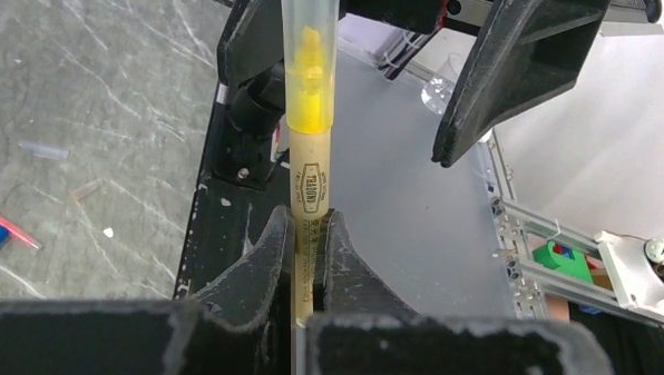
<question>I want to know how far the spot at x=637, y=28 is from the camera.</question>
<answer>The spot at x=637, y=28 lies at roughly 743 millimeters from the camera.</answer>
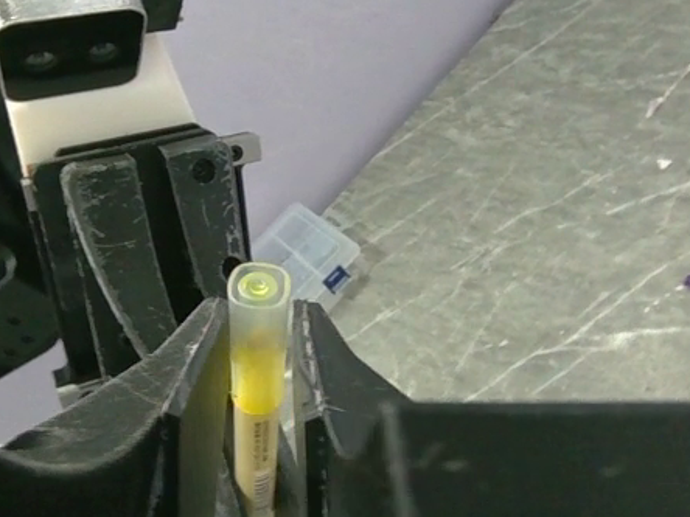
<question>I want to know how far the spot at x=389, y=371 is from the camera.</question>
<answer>The spot at x=389, y=371 lies at roughly 642 millimeters from the camera.</answer>
